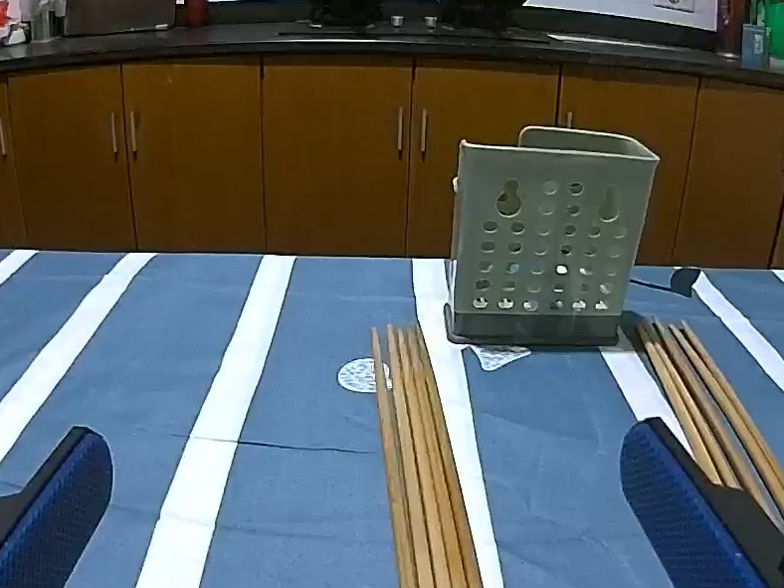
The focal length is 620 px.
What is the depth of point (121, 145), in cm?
154.3
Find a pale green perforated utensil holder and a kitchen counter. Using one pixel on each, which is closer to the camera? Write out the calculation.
Pale green perforated utensil holder: at (544, 244), depth ≈ 39.7 cm
Kitchen counter: at (370, 45), depth ≈ 144.2 cm
Depths: 39.7 < 144.2
Answer: pale green perforated utensil holder
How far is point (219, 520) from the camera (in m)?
0.268
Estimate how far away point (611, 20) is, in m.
1.919
